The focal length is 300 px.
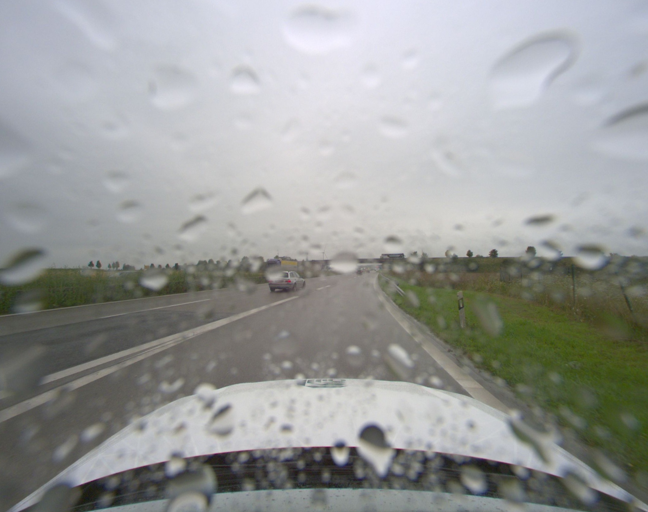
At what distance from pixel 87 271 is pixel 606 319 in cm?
2085

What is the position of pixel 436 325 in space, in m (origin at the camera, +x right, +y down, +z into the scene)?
(2.98, 1.84, 7.89)

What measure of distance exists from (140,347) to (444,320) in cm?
738

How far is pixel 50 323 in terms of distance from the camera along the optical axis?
25.8 feet

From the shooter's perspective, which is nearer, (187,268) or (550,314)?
(550,314)

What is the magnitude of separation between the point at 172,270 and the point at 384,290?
49.8 feet

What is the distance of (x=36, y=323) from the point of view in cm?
794

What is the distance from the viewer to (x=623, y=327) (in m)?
7.65

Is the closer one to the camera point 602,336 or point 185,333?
point 185,333

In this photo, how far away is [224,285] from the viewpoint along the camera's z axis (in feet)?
81.5

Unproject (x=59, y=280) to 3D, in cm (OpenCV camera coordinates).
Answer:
(-1118, 100, 1218)

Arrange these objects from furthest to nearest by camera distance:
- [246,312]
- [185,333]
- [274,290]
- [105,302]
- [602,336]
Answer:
[274,290], [105,302], [246,312], [602,336], [185,333]

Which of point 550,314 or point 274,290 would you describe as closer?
point 550,314

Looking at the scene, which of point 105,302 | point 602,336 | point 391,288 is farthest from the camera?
point 391,288

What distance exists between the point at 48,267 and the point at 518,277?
1003 inches

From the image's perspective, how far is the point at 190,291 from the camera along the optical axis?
19988 mm

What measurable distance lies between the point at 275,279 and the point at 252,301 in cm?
454

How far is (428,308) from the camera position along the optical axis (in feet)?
37.3

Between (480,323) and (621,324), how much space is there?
3367 millimetres

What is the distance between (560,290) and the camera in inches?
470

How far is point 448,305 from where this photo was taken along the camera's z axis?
12404 millimetres

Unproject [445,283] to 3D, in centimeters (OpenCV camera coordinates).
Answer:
(1077, 248, 2665)

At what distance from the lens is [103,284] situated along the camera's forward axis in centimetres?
1404
